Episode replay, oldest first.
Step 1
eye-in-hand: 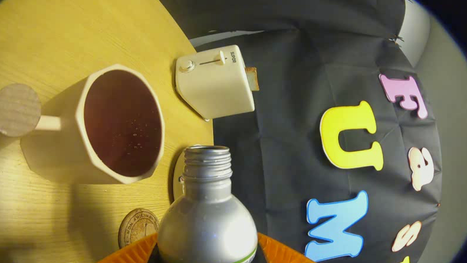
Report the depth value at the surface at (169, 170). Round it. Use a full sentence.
The z-distance from the camera to the surface at (169, 170) is 31cm.
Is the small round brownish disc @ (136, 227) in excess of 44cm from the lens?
No.
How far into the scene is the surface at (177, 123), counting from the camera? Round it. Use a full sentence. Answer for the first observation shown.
Measured from the camera, the surface at (177, 123) is 38cm away.
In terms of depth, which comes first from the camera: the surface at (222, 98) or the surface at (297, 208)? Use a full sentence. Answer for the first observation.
In the depth comparison of the surface at (222, 98) and the surface at (297, 208), the closer one is the surface at (222, 98).
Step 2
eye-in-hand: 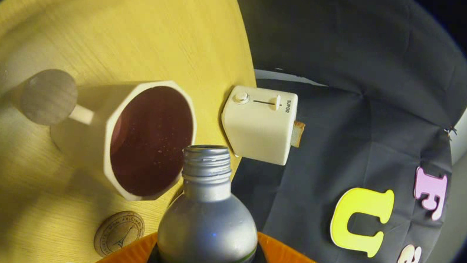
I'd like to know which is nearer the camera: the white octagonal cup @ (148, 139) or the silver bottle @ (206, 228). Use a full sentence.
Comparing the white octagonal cup @ (148, 139) and the silver bottle @ (206, 228), the smaller distance from the camera belongs to the silver bottle.
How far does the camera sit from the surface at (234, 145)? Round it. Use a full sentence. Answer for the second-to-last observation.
The camera's distance to the surface at (234, 145) comes out to 76cm.
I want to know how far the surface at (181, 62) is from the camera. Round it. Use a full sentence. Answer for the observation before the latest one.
Looking through the camera, the surface at (181, 62) is about 39cm away.
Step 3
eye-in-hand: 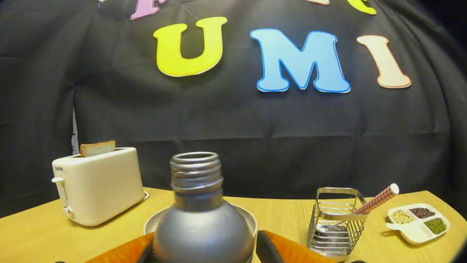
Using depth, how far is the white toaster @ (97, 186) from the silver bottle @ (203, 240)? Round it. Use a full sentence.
The distance from the white toaster @ (97, 186) to the silver bottle @ (203, 240) is 35cm.
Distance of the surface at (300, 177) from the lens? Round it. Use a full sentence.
The surface at (300, 177) is at a depth of 60cm.
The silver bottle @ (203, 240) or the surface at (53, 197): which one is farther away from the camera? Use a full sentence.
Comparing how far the silver bottle @ (203, 240) and the surface at (53, 197) are from the camera, the farther is the surface at (53, 197).
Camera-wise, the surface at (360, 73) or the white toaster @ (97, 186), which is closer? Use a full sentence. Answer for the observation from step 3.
Between the surface at (360, 73) and the white toaster @ (97, 186), the one more in the foreground is the white toaster @ (97, 186).
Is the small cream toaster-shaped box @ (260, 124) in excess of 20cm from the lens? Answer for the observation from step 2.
Yes.
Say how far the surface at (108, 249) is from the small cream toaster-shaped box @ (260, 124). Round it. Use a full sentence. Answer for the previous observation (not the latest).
The distance from the surface at (108, 249) to the small cream toaster-shaped box @ (260, 124) is 36cm.
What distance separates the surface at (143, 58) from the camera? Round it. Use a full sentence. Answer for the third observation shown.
The camera's distance to the surface at (143, 58) comes out to 74cm.
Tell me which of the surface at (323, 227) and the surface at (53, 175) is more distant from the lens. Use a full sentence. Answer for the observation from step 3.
Between the surface at (53, 175) and the surface at (323, 227), the one that lies farther from the camera is the surface at (53, 175).
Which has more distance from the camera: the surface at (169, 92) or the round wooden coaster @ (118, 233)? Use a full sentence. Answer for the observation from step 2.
Between the round wooden coaster @ (118, 233) and the surface at (169, 92), the object deeper in the scene is the round wooden coaster @ (118, 233).
